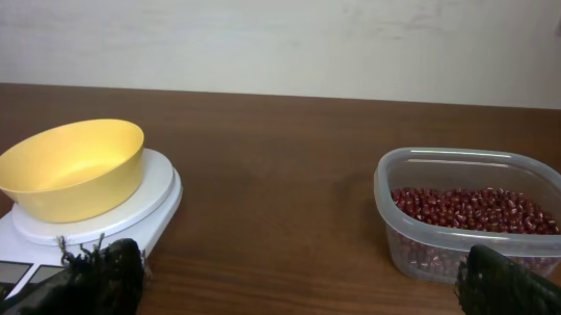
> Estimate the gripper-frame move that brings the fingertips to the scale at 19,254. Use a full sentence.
You'd move 24.0 cm to the left, 13.5 cm down and 13.9 cm forward.
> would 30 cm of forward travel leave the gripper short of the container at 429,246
no
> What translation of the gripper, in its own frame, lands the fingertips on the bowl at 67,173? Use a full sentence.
Go 24.5 cm to the left, 10.5 cm down and 22.1 cm forward.
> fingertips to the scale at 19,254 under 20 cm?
no
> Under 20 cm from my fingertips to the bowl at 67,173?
no
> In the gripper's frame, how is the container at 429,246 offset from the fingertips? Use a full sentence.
Go 9.2 cm to the right, 10.8 cm down and 12.2 cm forward.
